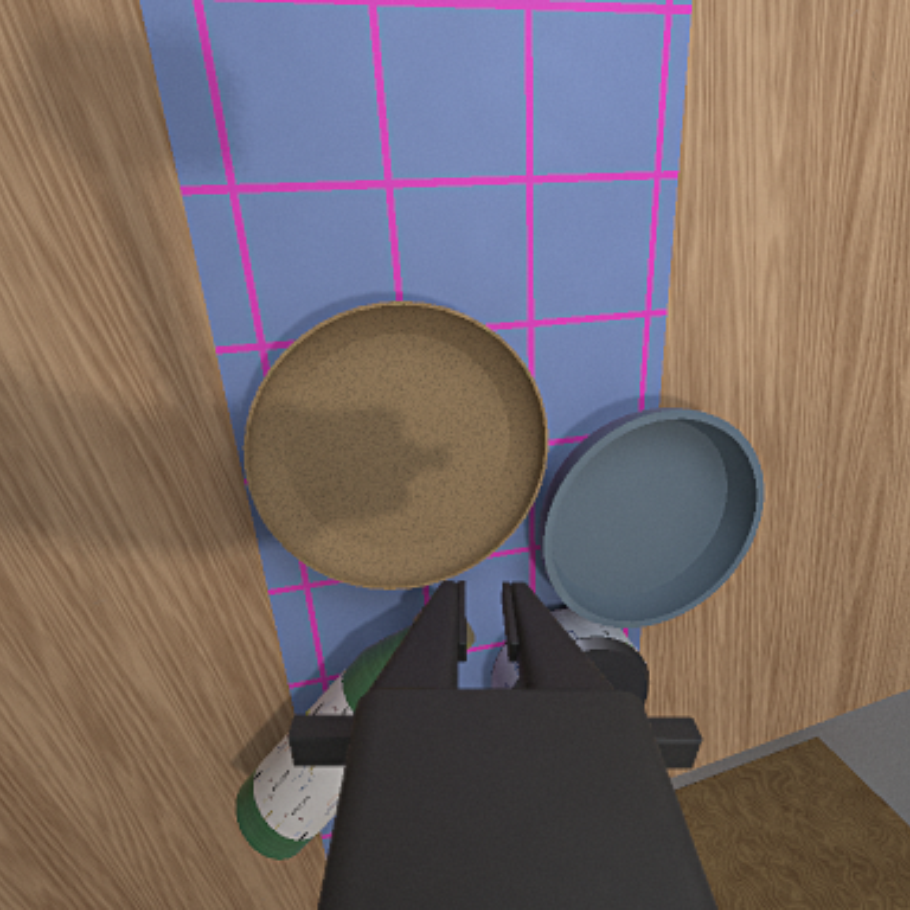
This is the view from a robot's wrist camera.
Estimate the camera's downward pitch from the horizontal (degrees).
67
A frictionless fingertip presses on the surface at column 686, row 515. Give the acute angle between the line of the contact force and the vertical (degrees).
0
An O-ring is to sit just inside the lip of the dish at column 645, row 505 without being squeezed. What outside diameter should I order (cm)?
12
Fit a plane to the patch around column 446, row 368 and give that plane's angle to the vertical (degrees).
90
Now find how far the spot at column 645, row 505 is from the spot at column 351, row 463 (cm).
16
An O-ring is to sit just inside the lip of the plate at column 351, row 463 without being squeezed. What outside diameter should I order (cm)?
13
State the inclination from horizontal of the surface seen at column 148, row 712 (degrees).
0
